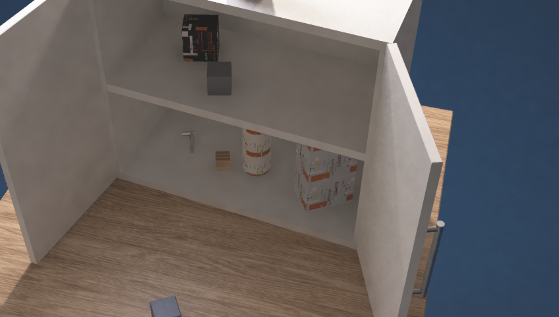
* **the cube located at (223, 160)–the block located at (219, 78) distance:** 0.2 m
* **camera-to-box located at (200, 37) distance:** 1.4 m
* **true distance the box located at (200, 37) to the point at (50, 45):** 0.3 m
